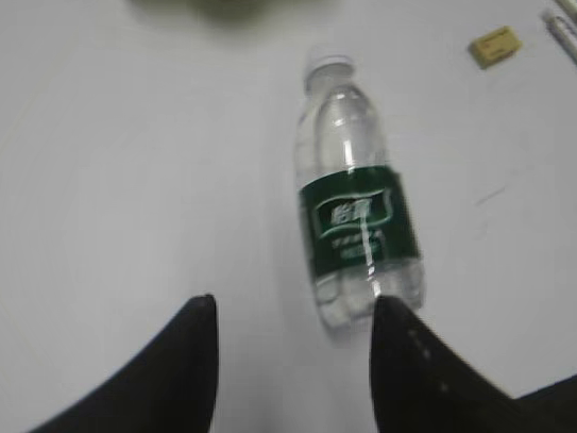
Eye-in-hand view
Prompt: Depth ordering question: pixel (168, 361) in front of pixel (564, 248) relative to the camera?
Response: yep

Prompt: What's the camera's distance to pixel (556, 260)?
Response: approx. 349 mm

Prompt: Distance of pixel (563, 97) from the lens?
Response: approx. 387 mm

